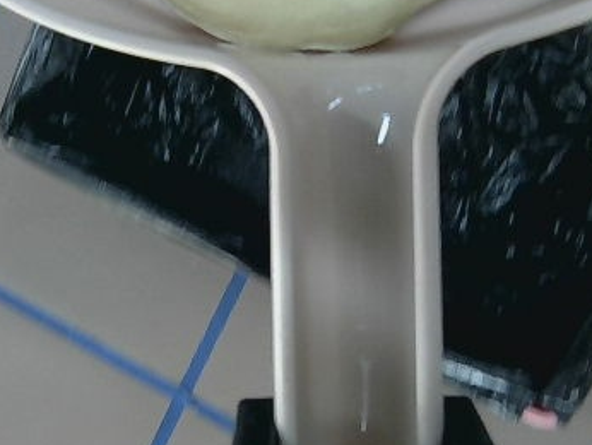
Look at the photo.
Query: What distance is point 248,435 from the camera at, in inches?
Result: 5.6 inches
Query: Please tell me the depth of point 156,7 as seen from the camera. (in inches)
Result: 7.6 inches
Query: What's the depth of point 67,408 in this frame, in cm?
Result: 51.8 centimeters
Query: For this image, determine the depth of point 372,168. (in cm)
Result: 15.3 centimeters
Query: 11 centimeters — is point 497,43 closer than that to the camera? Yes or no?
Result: No
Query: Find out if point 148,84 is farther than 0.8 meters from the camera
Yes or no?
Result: No
